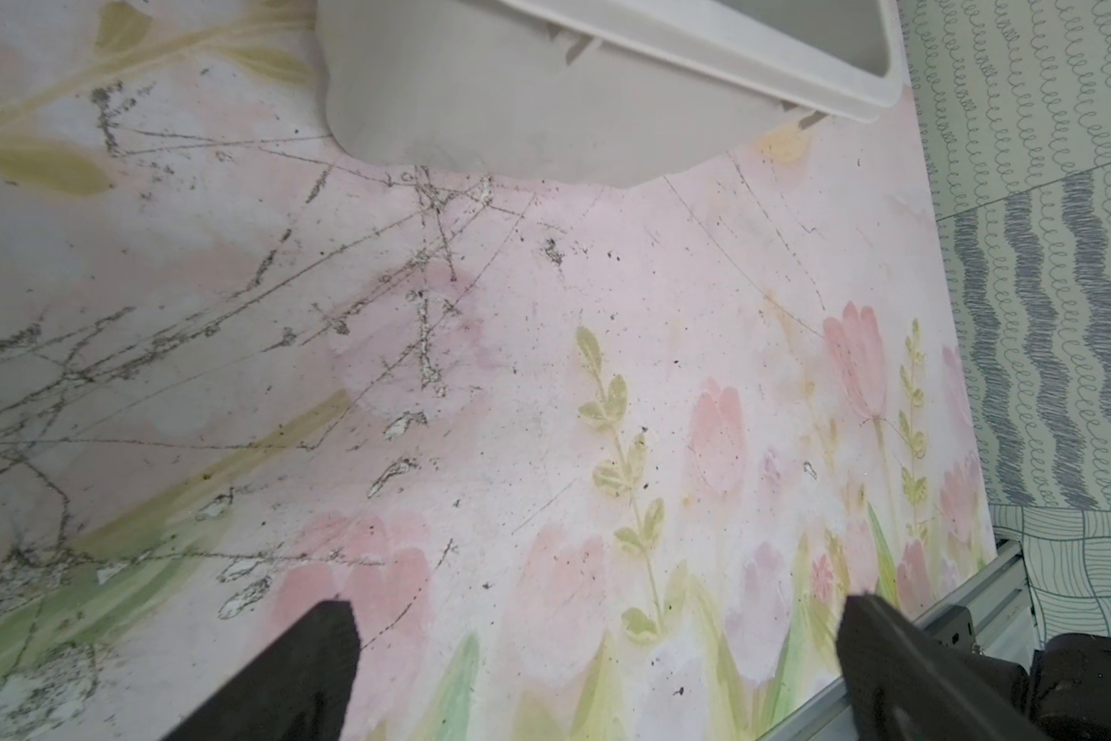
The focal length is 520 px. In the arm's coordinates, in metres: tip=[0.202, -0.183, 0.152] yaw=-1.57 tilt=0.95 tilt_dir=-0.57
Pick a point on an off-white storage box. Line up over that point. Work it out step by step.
Off-white storage box: at (518, 56)
Spot straight below the gripper: (386, 561)
Offset right in the image ≈ -0.011 m, after correcting for the viewing angle (in raw pixels, the point is right of the landing spot)
Offset up in the image ≈ 0.132 m
Image right, in the arm's axes = (cos(yaw), sin(yaw)) = (cos(-1.57), sin(-1.57)) = (0.001, -1.000)
Image up, in the arm's axes = (-sin(yaw), cos(yaw)) = (1.000, 0.001)
Move = offset right × image right + offset up × image up = -0.011 × (0.001, -1.000) + 0.132 × (1.000, 0.001) = (0.132, 0.011) m
Goal = tip + move = (0.202, -0.183) + (0.132, 0.011) = (0.334, -0.172) m
Length of the move = √(0.132² + 0.011²) = 0.132 m
Lined up to begin with (within 0.02 m)? 0.132 ≥ 0.02, so no
